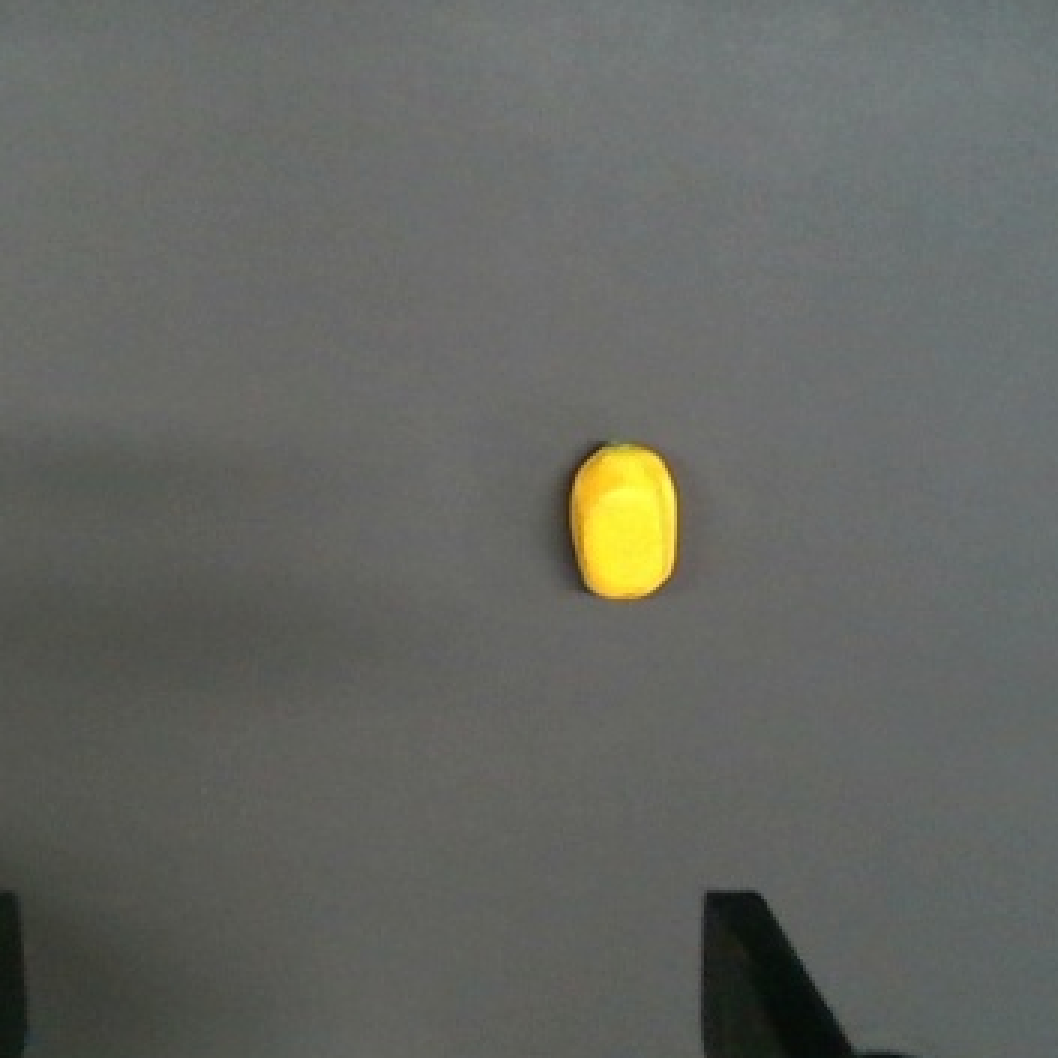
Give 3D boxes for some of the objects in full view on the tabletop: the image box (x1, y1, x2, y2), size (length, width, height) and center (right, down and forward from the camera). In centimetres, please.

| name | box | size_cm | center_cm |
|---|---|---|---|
| yellow computer mouse | [569, 444, 677, 599] | [7.2, 4.7, 4.2] | [4.5, -0.7, 57.5] |

